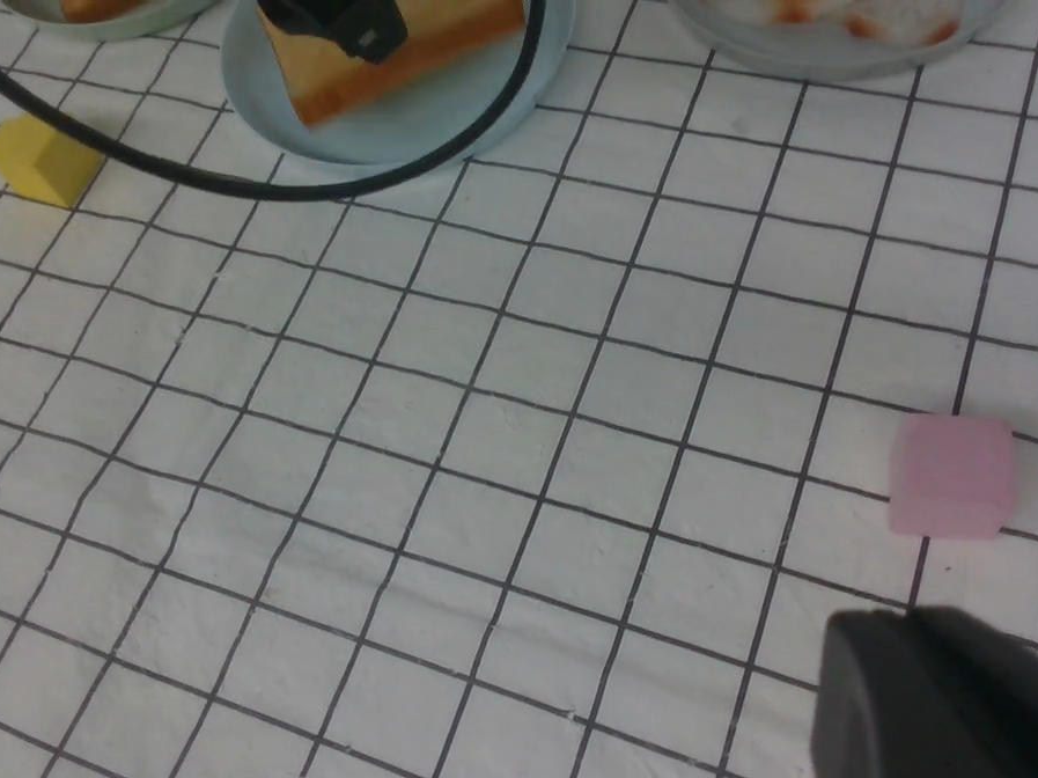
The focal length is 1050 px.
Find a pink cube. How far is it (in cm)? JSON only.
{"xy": [952, 449], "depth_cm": 37.0}
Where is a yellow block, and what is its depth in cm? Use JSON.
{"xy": [48, 166], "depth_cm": 53.7}
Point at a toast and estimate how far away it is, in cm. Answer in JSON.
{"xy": [336, 82], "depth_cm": 49.9}
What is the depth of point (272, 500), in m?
0.455
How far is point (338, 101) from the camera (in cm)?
50.6
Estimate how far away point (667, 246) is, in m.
0.476
